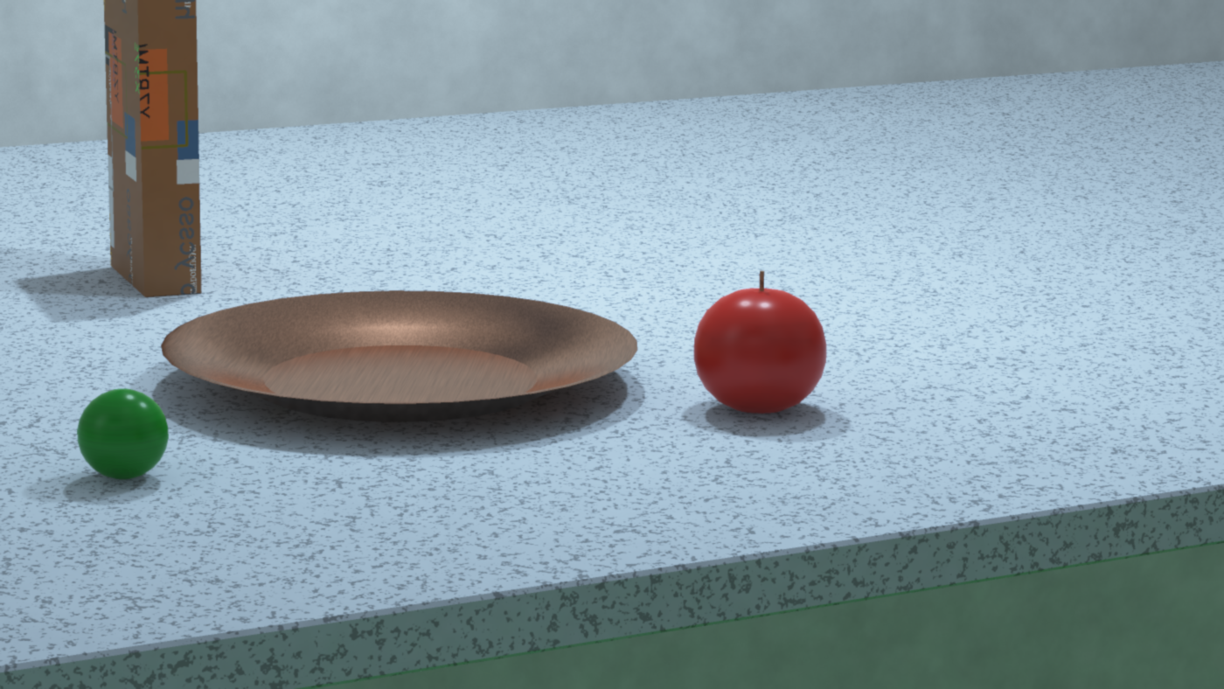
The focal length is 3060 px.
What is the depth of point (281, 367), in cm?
164.6
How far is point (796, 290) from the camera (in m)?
1.865
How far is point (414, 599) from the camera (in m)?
1.282
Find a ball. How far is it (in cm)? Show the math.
Pixel: (122, 434)
Edge pixels: (90, 466), (154, 402)
Apparent size = sqrt((154 - 90)^2 + (466 - 402)^2) = 91 px
Physical size ≈ 4.2 cm
Depth = focal length * physical size / apparent size = 3060 * 4.2 / 91 = 141.2 cm
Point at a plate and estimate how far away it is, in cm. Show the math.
Pixel: (399, 352)
Edge pixels: (163, 356), (633, 356)
Apparent size = 633 - 163 = 470 px
Physical size ≈ 24.5 cm
Depth = focal length * physical size / apparent size = 3060 * 24.5 / 470 = 159.5 cm
